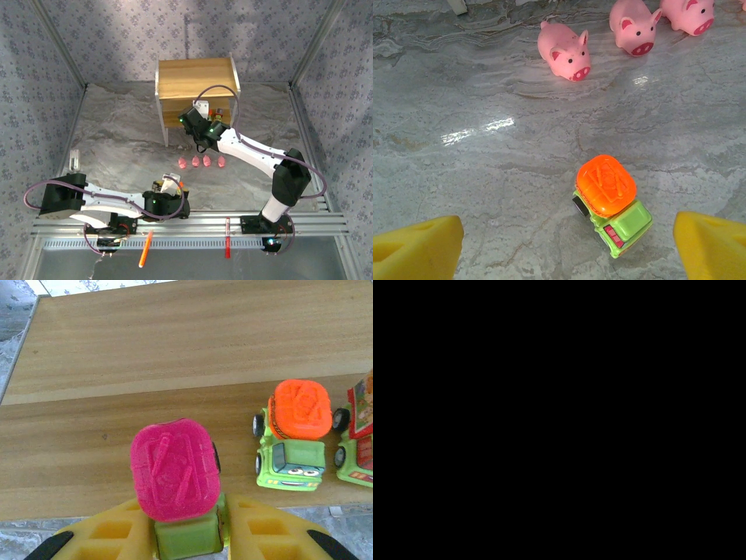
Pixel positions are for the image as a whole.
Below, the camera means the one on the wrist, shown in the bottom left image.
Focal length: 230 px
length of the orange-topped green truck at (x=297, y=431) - 2.1 inches.
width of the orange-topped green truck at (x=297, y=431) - 1.4 inches.
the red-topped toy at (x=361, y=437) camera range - 4.2 inches.
